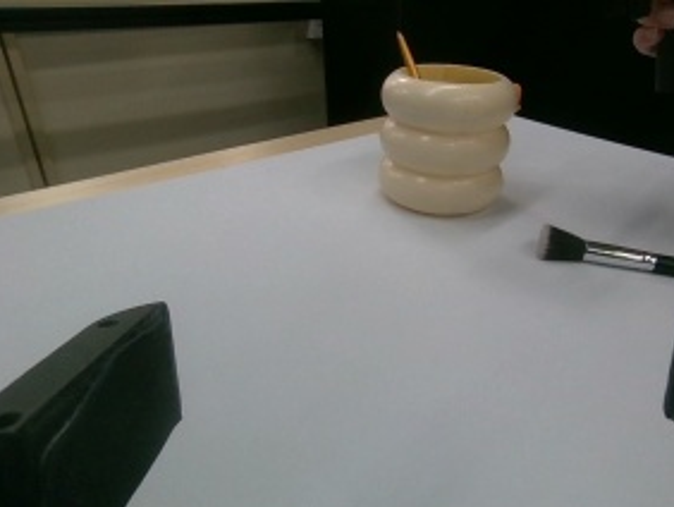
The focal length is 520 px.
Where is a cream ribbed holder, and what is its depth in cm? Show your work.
Position in the image: (445, 137)
Opposite edges: (381, 139), (507, 139)
Apparent size = 507 - 381 = 126 px
Real size ~ 9.6 cm
Distance from the camera = focal length * real size / apparent size = 520 * 9.6 / 126 = 39.6 cm
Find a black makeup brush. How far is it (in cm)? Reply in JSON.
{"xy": [651, 259], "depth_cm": 34.4}
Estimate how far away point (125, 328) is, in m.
0.081
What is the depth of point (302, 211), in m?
0.407
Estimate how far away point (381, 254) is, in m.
0.355
